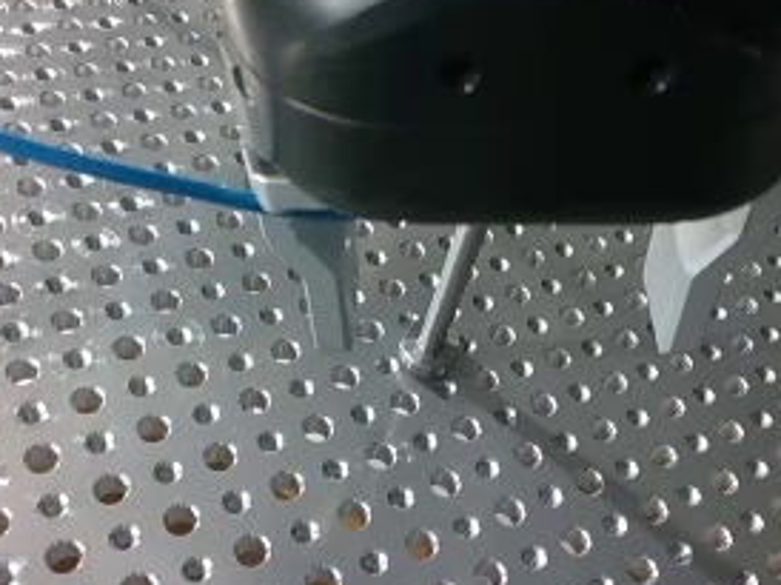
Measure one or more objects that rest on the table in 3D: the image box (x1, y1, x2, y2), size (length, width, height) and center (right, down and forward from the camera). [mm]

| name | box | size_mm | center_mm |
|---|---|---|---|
| metal rod | [405, 225, 485, 368] | [9, 6, 59] | [15, 4, 248] |

